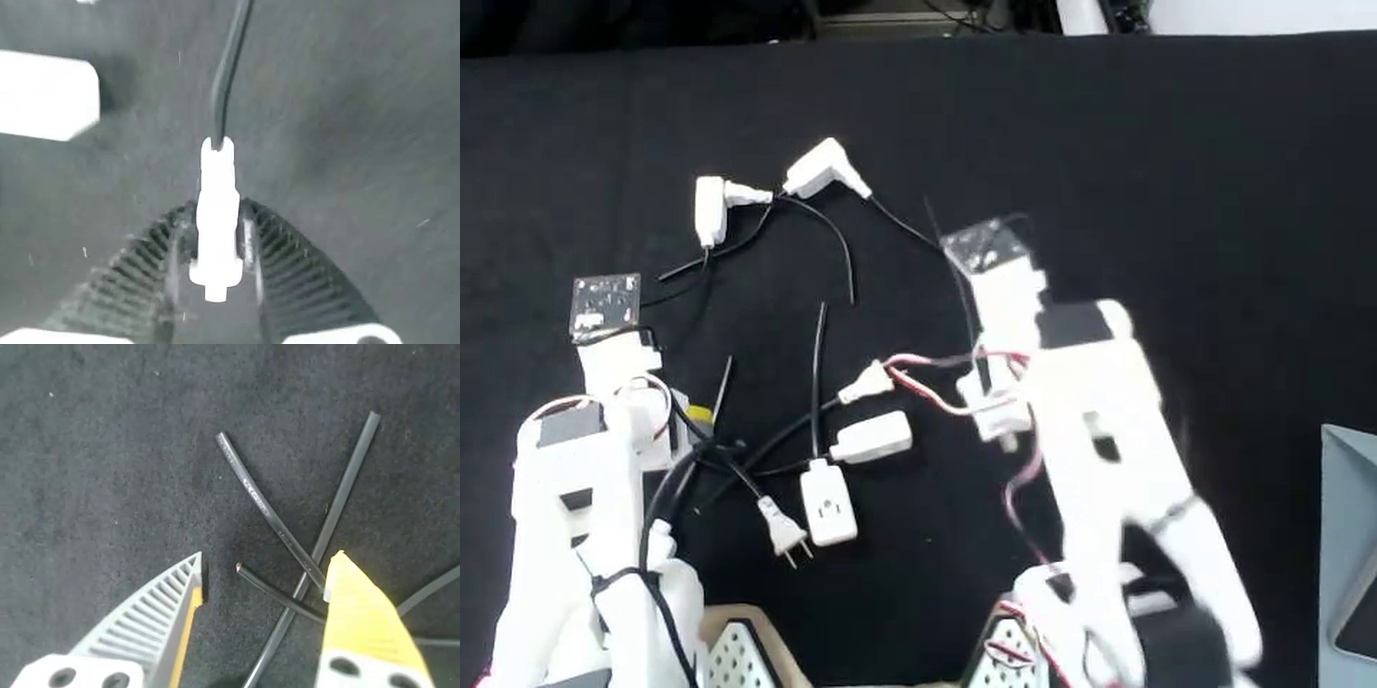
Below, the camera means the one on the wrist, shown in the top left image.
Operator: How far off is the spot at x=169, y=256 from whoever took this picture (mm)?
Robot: 101 millimeters
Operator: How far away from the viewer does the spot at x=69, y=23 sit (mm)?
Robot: 153 millimeters
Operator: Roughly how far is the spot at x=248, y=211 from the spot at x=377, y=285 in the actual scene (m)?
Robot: 0.105 meters
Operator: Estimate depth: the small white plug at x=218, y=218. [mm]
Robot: 116 millimeters
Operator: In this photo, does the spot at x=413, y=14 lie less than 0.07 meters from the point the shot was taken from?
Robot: nope
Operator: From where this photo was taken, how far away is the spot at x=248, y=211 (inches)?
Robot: 4.7 inches
